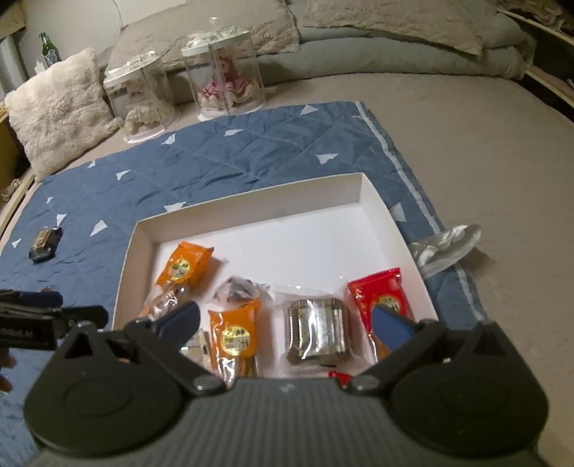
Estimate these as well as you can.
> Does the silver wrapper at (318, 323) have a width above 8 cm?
No.
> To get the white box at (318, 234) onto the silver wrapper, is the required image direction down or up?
down
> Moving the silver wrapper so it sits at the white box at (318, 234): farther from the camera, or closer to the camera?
farther
